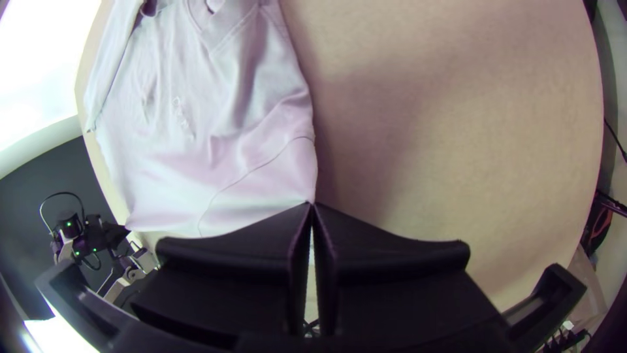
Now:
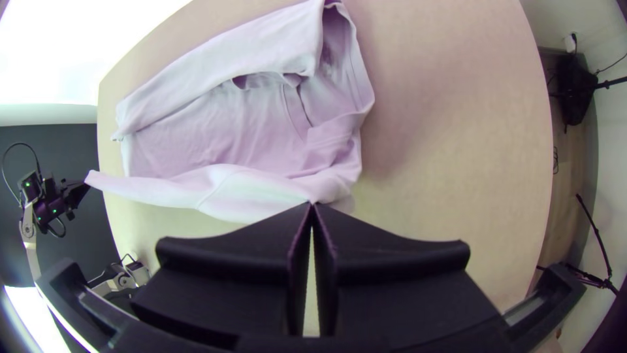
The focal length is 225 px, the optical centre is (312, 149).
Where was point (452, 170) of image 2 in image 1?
[439, 13]
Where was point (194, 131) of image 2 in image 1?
[130, 83]
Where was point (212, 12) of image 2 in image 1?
out of view
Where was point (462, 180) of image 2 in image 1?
[463, 27]
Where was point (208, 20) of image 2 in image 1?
out of view
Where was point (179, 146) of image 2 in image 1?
[125, 107]
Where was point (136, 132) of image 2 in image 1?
[100, 114]
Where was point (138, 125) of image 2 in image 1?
[98, 106]
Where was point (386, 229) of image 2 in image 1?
[355, 132]
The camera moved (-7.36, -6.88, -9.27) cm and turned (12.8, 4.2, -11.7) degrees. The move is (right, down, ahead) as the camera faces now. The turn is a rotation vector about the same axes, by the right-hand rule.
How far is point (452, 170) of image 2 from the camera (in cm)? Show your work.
Same point in image 1: (439, 13)
Lens distortion: too large to triangulate
Estimated depth ≈ 22.2 cm
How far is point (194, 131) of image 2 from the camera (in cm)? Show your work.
Same point in image 1: (130, 83)
Lens distortion: too large to triangulate
Estimated depth ≈ 34.0 cm
